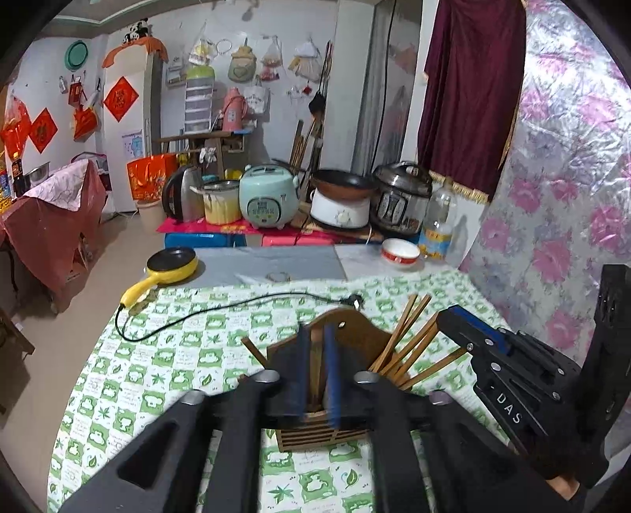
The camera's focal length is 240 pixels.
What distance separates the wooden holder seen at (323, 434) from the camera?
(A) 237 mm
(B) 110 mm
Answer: A
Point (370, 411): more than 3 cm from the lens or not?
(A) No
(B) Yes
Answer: B
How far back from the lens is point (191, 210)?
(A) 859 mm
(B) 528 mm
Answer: A
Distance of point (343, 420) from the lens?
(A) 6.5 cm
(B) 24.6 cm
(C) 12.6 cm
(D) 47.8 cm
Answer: A
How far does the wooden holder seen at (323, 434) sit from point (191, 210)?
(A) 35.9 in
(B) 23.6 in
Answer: A
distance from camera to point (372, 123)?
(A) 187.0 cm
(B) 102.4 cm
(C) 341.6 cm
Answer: A
